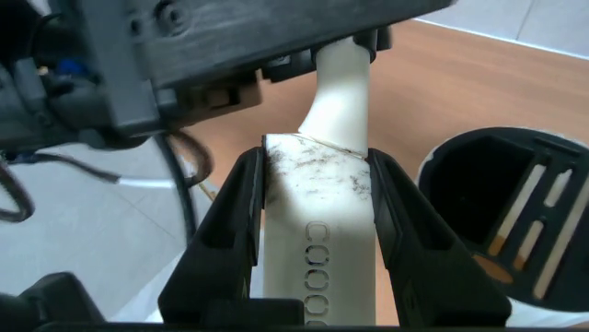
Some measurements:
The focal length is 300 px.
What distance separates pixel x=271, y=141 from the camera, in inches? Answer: 5.1 in.
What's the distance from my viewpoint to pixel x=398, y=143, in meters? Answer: 0.525 m.
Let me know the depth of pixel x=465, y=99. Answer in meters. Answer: 0.568 m.
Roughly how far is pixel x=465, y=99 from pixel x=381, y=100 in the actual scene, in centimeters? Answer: 15.4 cm.
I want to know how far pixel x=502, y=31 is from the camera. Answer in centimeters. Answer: 60.6 cm.
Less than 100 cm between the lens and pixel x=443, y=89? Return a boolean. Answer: True
